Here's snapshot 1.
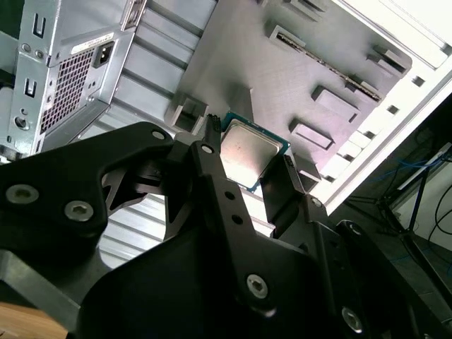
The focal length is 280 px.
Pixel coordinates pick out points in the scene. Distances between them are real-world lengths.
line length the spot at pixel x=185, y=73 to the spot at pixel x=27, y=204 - 28.4 centimetres.
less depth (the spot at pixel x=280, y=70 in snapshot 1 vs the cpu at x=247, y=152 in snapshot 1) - The cpu at x=247, y=152 in snapshot 1.
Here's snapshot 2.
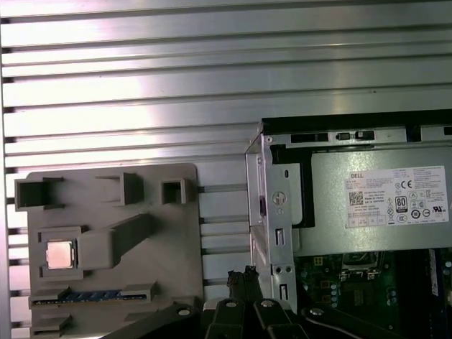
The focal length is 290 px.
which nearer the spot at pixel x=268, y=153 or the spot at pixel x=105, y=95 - The spot at pixel x=268, y=153.
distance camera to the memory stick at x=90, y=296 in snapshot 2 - 34.5 centimetres.
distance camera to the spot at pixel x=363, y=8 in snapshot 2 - 38.0 centimetres.
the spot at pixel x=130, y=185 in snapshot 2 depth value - 34.3 centimetres.
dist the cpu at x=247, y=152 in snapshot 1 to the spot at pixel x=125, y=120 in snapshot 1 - 25.7 centimetres.
